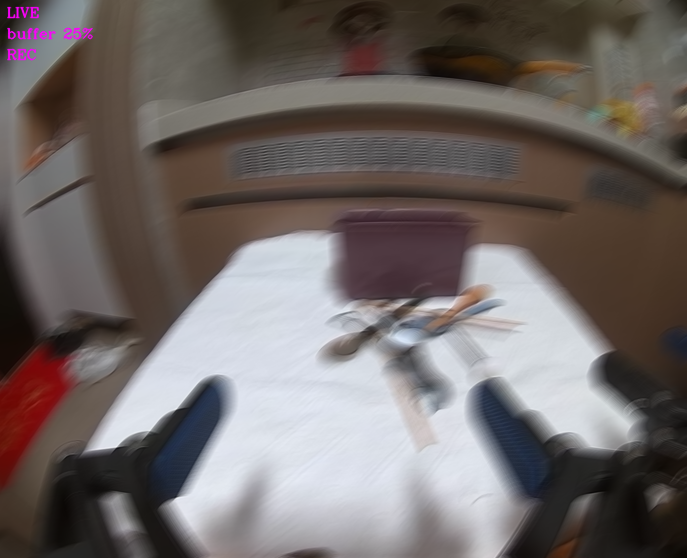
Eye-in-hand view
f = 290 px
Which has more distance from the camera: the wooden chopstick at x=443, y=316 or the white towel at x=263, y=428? The wooden chopstick.
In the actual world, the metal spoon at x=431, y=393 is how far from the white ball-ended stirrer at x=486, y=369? About 6.3 cm.
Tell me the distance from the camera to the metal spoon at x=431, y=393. About 25.0 cm.
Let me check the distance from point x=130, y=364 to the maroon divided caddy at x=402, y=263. About 127.0 cm.
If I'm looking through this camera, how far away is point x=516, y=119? About 42.0 cm.
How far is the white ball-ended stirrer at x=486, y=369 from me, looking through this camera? About 25.7 cm.
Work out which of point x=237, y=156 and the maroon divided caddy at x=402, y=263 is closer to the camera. The maroon divided caddy at x=402, y=263.
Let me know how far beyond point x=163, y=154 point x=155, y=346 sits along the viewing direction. About 11.3 cm.
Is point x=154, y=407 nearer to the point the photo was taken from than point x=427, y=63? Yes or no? Yes.
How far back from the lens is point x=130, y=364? About 100.3 cm.
